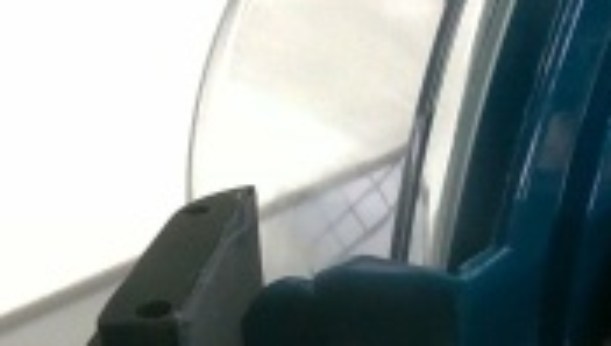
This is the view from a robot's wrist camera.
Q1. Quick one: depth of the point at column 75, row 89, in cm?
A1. 25.8 cm

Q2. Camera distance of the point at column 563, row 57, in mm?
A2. 86 mm

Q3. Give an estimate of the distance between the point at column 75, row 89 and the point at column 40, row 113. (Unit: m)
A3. 0.015 m

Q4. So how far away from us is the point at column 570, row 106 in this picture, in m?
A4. 0.090 m

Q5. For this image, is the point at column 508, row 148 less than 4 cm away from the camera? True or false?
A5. False

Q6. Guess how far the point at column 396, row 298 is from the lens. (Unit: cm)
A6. 8.3 cm

